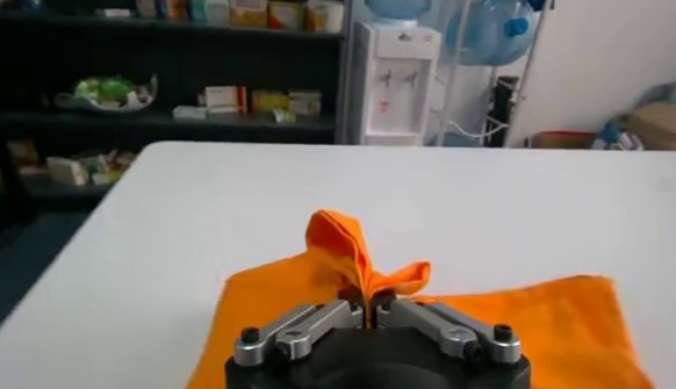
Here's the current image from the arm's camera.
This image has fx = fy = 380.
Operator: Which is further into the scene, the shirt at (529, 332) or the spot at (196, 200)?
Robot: Between the shirt at (529, 332) and the spot at (196, 200), the one lying at greater depth is the spot at (196, 200).
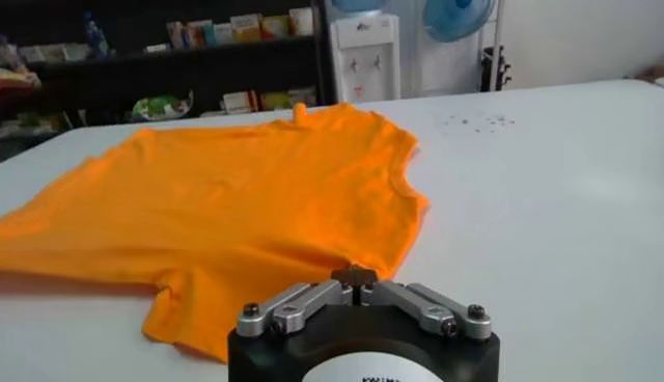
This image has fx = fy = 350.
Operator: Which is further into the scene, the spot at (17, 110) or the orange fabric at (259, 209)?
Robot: Between the spot at (17, 110) and the orange fabric at (259, 209), the one lying at greater depth is the spot at (17, 110).
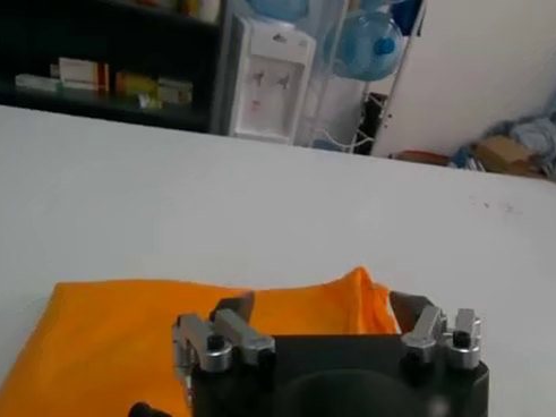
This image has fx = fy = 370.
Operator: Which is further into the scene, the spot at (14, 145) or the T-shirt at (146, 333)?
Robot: Between the spot at (14, 145) and the T-shirt at (146, 333), the one lying at greater depth is the spot at (14, 145).
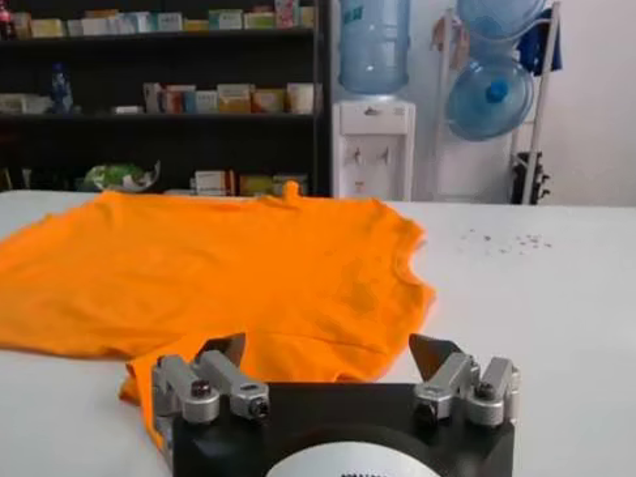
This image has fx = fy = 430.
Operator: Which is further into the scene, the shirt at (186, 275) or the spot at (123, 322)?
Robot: Between the shirt at (186, 275) and the spot at (123, 322), the one lying at greater depth is the shirt at (186, 275).
